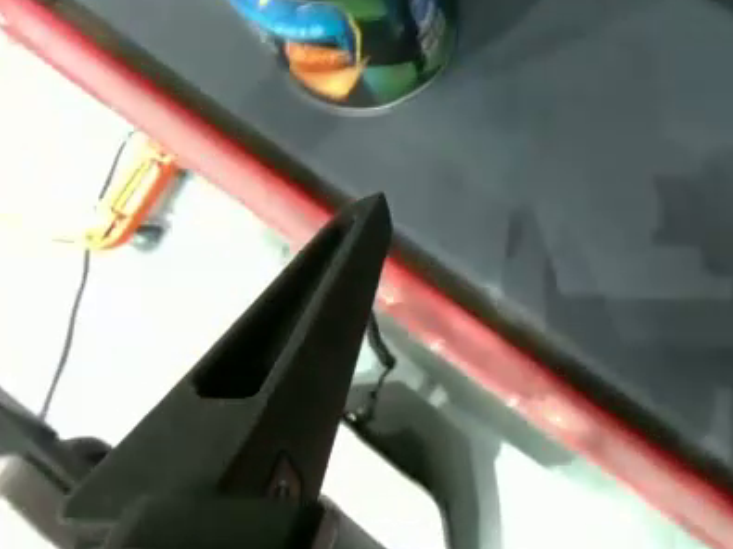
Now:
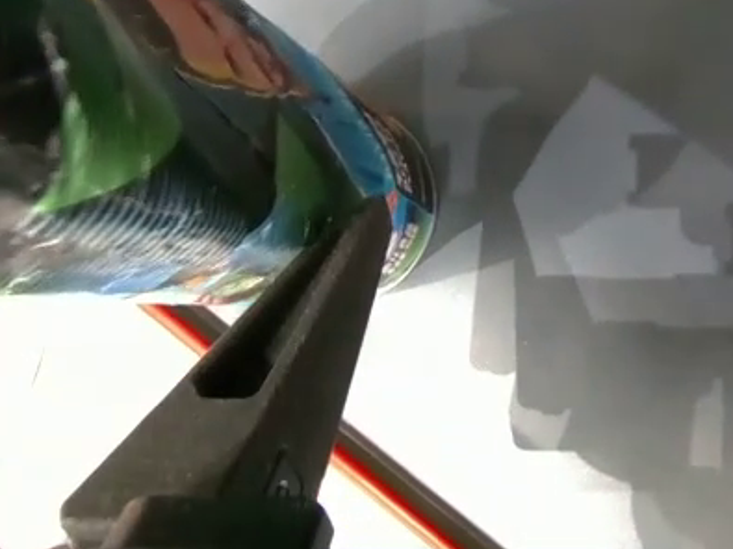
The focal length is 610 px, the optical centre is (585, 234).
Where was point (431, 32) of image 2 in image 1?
out of view
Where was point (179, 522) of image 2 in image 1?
on the gripper
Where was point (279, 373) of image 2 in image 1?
on the gripper
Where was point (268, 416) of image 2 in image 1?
on the gripper
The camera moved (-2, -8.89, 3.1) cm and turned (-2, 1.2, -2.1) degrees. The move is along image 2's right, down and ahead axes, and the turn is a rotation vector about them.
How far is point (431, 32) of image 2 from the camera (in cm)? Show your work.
Match in image 1: out of view, so can't triangulate
Depth by eye ≈ 23.3 cm
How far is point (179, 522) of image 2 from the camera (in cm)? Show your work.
Match in image 1: it moves with the camera, so can't triangulate
Depth by eye ≈ 6.0 cm
